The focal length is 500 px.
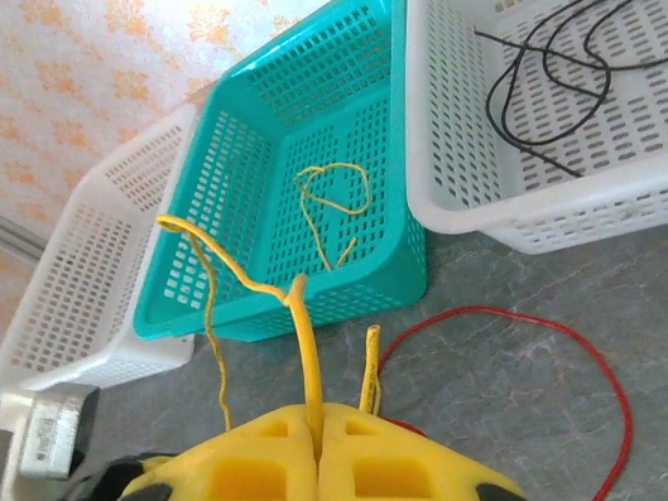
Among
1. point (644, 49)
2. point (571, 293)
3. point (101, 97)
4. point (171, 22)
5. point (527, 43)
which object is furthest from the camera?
point (101, 97)

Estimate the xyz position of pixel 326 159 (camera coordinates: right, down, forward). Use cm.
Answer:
(-0.9, -10.2, 55.3)

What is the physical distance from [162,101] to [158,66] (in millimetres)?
53

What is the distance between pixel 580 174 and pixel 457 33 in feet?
0.600

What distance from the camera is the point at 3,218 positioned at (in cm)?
84.0

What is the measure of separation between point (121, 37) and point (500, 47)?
42.0 centimetres

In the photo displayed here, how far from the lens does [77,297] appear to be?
643mm

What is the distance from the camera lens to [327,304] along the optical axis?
36.7 cm

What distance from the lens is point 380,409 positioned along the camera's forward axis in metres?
0.361

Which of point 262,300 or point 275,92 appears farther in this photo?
point 275,92

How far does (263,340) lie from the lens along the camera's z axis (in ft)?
1.537

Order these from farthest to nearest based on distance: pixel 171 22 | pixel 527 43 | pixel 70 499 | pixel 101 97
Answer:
pixel 101 97 > pixel 171 22 > pixel 527 43 > pixel 70 499

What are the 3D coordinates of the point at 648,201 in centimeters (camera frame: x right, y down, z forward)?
(16.8, -2.6, 26.5)

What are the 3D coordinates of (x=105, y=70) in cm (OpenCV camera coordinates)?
(-28.3, -22.4, 59.7)

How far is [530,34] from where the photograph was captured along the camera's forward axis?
0.437 m

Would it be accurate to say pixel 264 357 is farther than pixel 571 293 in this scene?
Yes

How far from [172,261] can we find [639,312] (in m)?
0.370

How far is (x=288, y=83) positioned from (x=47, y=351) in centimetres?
43.5

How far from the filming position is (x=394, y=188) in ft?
1.020

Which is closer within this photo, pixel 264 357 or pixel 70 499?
pixel 70 499

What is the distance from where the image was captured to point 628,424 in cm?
26.6

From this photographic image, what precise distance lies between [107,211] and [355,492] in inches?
29.41

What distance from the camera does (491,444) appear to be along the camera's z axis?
0.304m
